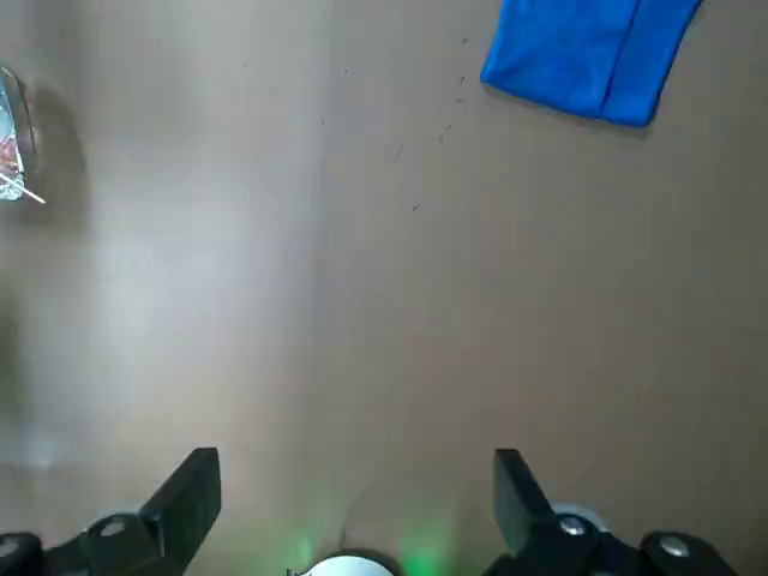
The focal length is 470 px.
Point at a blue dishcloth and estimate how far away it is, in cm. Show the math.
Pixel: (593, 59)
Edges: (486, 63), (671, 63)
Span in the image = 671 - 486 = 185 px
Actual span ~ 17.7 cm
Distance = focal length * actual span / span in the image = 470 * 17.7 / 185 = 45.0 cm
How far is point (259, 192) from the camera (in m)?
0.509
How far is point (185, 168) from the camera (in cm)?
50.5
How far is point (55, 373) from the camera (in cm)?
59.8
